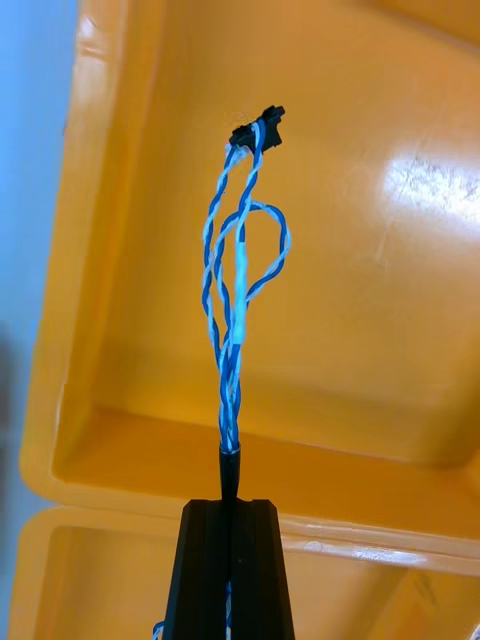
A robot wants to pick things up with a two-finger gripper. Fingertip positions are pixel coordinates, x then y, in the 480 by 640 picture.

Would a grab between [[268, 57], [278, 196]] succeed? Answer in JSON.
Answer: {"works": true}

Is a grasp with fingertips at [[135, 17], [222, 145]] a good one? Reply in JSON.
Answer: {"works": false, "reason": "finger_hits_object"}

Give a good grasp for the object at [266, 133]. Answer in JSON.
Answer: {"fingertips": [[240, 92], [283, 169]]}

